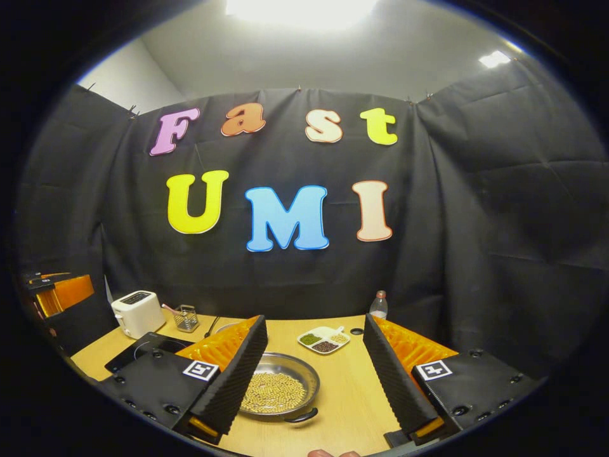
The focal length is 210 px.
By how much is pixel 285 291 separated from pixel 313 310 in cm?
15.9

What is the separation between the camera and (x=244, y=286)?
85.0 centimetres

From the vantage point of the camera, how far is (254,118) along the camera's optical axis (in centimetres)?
82.5

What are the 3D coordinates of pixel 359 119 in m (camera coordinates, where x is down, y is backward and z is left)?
(-0.630, -0.866, -0.266)

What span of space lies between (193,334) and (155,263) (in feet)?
1.51

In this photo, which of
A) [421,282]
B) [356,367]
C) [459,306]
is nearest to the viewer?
[356,367]

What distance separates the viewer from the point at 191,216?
2.662 feet

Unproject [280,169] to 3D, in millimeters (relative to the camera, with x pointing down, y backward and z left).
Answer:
(-288, -836, 107)

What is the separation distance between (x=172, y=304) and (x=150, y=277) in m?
0.20

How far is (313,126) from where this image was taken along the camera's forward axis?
0.85 meters

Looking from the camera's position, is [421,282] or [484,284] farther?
[421,282]

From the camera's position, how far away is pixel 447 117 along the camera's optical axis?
2.196 ft

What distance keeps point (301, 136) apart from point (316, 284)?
29.83 inches

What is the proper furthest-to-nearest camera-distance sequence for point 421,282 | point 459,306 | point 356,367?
point 421,282 > point 459,306 > point 356,367

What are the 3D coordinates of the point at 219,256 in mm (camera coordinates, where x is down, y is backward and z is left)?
(138, -836, 374)

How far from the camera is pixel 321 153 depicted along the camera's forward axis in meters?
0.85

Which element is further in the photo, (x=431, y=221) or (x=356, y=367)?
(x=431, y=221)

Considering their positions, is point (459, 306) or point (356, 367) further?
point (459, 306)

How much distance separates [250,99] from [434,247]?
48.44 inches

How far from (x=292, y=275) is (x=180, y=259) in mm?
541

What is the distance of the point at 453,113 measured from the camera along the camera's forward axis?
624mm

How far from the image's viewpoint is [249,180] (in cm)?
82.8

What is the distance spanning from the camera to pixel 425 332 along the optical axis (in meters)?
0.78
